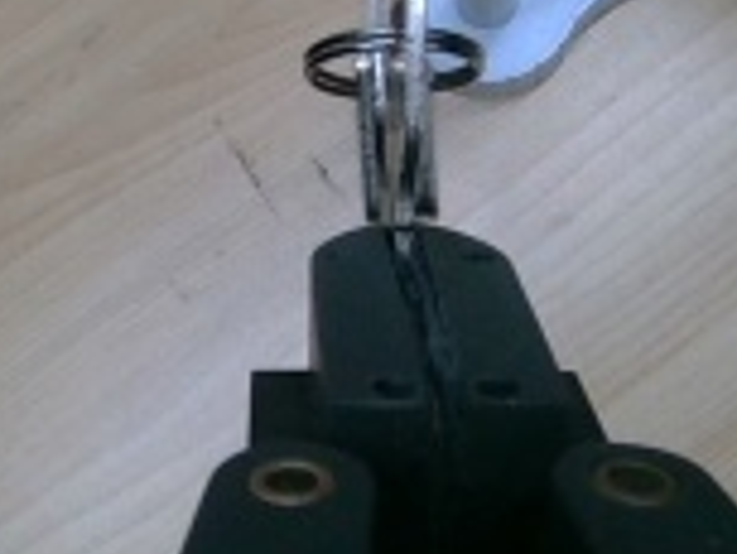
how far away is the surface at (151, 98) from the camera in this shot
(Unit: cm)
36.0 cm
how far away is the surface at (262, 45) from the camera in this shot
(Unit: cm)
35.8 cm
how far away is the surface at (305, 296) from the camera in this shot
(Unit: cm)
34.6 cm
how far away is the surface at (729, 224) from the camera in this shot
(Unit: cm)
33.4 cm
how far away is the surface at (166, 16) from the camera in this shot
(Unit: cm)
36.4 cm
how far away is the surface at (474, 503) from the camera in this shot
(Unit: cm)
8.2 cm
